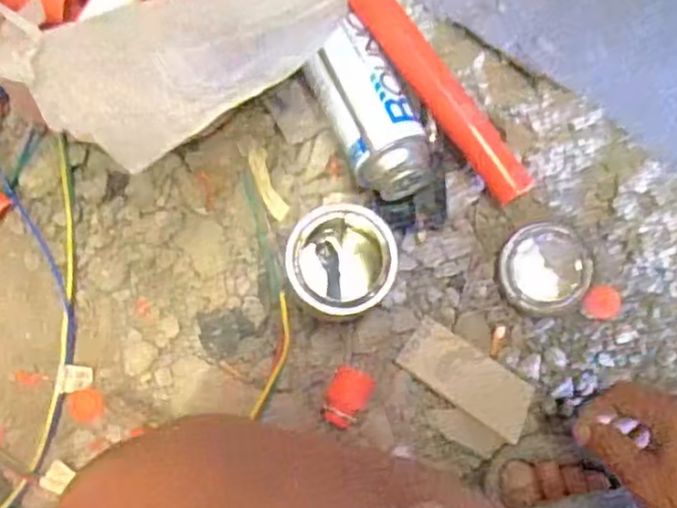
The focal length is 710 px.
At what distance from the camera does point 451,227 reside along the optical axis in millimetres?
636

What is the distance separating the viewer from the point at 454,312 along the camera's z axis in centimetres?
62.3

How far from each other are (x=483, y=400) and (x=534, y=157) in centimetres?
20.8

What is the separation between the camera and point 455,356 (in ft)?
1.988

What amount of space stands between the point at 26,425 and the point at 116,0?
36.9 centimetres

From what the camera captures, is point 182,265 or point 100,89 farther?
point 182,265

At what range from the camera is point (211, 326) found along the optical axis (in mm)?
622

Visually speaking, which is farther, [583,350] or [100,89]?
[583,350]

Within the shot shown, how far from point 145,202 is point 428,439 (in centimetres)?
32.8

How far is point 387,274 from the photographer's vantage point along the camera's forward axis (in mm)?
538

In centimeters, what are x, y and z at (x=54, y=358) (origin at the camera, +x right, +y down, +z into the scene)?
(-25.3, 9.3, 63.6)

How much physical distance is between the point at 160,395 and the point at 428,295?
24.9 cm

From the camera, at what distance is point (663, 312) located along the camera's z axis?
58.8 centimetres

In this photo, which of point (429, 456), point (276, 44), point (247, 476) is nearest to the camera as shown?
point (247, 476)

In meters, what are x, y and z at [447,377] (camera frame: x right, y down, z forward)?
(0.093, 0.106, 0.606)

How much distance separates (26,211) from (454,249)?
1.265ft

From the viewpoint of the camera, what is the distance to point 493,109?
59.9cm

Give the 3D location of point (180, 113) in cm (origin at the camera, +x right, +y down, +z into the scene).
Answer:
(-8.2, -7.3, 37.2)

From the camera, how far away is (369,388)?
0.607m

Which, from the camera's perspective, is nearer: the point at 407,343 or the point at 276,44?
the point at 276,44

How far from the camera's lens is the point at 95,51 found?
0.372 meters

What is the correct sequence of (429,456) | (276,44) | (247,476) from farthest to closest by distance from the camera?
(429,456) → (276,44) → (247,476)
